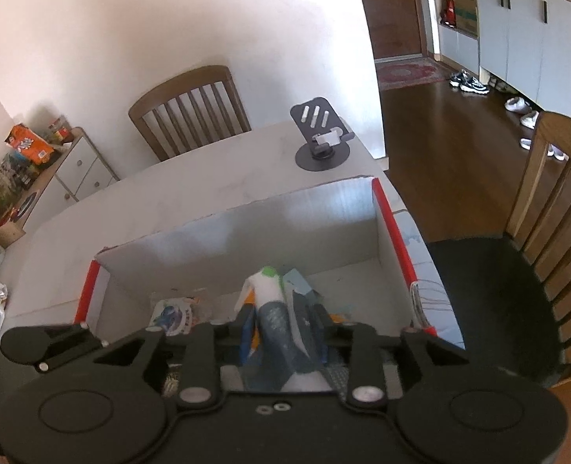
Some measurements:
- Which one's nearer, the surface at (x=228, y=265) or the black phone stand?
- It looks like the surface at (x=228, y=265) is nearer.
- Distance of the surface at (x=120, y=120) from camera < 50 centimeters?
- No.
